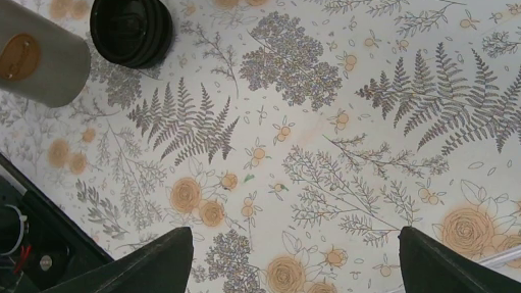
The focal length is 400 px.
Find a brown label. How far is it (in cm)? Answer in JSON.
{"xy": [19, 57], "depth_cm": 44.8}
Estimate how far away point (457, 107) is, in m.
0.356
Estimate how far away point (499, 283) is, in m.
0.092
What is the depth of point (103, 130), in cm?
50.4
